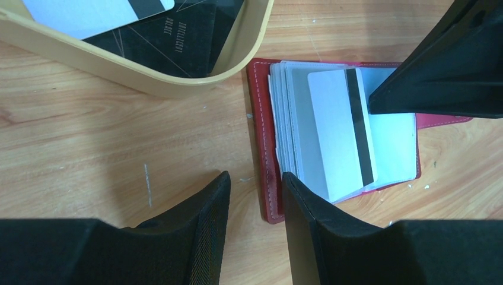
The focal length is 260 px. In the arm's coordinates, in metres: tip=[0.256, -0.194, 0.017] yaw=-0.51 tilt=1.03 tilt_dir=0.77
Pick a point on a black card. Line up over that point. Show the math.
Black card: pixel (172, 41)
Spot straight below the gripper: (247, 176)
Error right in the image: about -0.050 m
Error up in the image: about 0.063 m
Image right, in the arm's axes = (cos(yaw), sin(yaw)) = (cos(-0.51), sin(-0.51)) = (0.873, -0.488)
Image up, in the arm's axes = (-sin(yaw), cos(yaw)) = (0.488, 0.873)
Move = error right * image right + error up * image up = -0.050 * (0.873, -0.488) + 0.063 * (0.488, 0.873) = (-0.013, 0.079) m
Goal = tip + move = (0.256, -0.194) + (-0.013, 0.079) = (0.243, -0.115) m
Length of the move = sqrt((-0.013)^2 + 0.079^2) = 0.080 m
Lined up before the move (within 0.02 m)? 0.080 >= 0.02, so no
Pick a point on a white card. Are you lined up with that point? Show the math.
White card: pixel (335, 136)
Spot straight below the gripper: (247, 176)
Error right in the image: about 0.058 m
Error up in the image: about 0.027 m
Image right, in the arm's axes = (cos(yaw), sin(yaw)) = (cos(-0.51), sin(-0.51)) = (0.873, -0.488)
Image up, in the arm's axes = (-sin(yaw), cos(yaw)) = (0.488, 0.873)
Move = error right * image right + error up * image up = 0.058 * (0.873, -0.488) + 0.027 * (0.488, 0.873) = (0.064, -0.005) m
Goal = tip + move = (0.256, -0.194) + (0.064, -0.005) = (0.320, -0.199) m
Length of the move = sqrt(0.064^2 + (-0.005)^2) = 0.064 m
Lined up (within 0.02 m)? 0.064 >= 0.02, so no
